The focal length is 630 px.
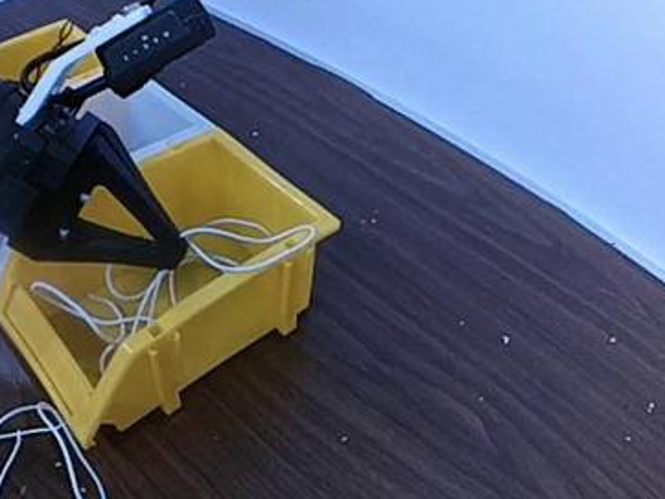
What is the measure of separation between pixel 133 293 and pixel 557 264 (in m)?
0.314

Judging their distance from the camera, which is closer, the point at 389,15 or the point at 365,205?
the point at 365,205

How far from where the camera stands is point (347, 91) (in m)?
0.614

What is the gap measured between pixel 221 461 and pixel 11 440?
0.408ft

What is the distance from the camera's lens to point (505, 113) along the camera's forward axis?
550 millimetres

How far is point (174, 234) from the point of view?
0.310 meters

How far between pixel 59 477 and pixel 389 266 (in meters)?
0.260

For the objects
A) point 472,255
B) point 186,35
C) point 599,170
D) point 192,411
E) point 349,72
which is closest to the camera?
point 186,35

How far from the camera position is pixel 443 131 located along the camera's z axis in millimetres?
605

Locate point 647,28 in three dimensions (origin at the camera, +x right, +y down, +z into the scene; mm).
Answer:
(238, -176, 421)

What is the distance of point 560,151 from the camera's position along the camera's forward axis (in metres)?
0.528

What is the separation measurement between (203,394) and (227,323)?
0.052 m

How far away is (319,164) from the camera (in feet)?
1.707

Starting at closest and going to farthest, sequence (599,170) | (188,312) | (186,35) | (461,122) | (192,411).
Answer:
(186,35)
(188,312)
(192,411)
(599,170)
(461,122)

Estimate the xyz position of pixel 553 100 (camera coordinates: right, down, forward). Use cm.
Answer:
(18.9, -13.3, 51.1)

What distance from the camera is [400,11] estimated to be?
0.577 m

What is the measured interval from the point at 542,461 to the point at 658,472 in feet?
0.273

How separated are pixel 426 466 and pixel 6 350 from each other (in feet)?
0.879

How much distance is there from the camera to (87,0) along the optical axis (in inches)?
29.17

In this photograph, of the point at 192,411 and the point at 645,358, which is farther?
the point at 645,358

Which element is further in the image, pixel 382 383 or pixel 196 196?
pixel 196 196

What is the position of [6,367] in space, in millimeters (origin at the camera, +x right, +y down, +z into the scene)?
(-203, 68, 347)

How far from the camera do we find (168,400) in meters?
0.331
